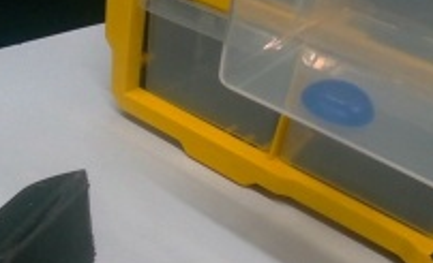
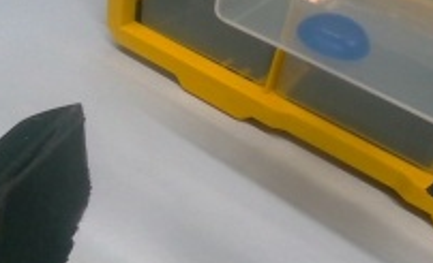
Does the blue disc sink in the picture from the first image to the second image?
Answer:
No
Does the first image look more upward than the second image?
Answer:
Yes
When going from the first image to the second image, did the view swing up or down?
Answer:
Down
